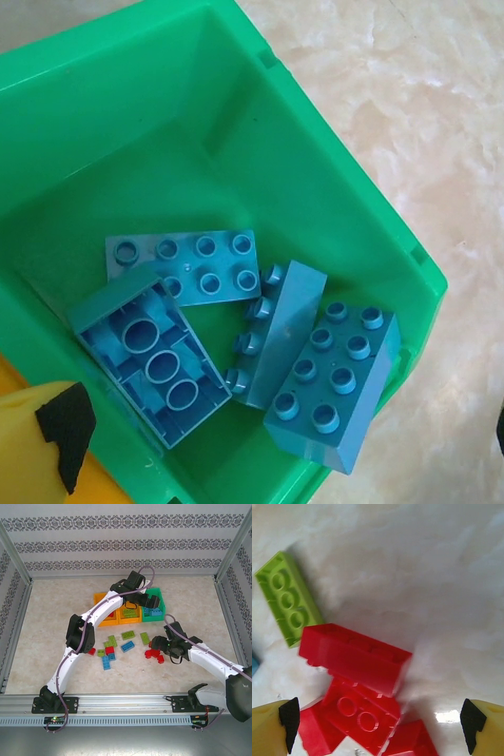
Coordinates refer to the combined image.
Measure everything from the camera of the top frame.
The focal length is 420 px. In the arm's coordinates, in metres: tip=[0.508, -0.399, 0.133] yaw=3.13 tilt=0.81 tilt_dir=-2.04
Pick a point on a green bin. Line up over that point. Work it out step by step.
Green bin: pixel (308, 135)
Where the gripper would land: (208, 385)
Error right in the image ≈ 0.017 m
Error up in the image ≈ 0.087 m
Image right, in the arm's axes = (cos(yaw), sin(yaw)) = (cos(3.13), sin(3.13)) = (-1.000, 0.012)
Image up, in the arm's axes = (-sin(yaw), cos(yaw)) = (-0.012, -1.000)
Move = error right × image right + error up × image up = 0.017 × (-1.000, 0.012) + 0.087 × (-0.012, -1.000) = (-0.018, -0.087) m
Target = tip + move = (0.508, -0.399) + (-0.018, -0.087) = (0.490, -0.486) m
Length of the move = √((-0.018)² + (-0.087)²) = 0.089 m
Lined up to begin with (within 0.02 m)? 0.089 ≥ 0.02, so no
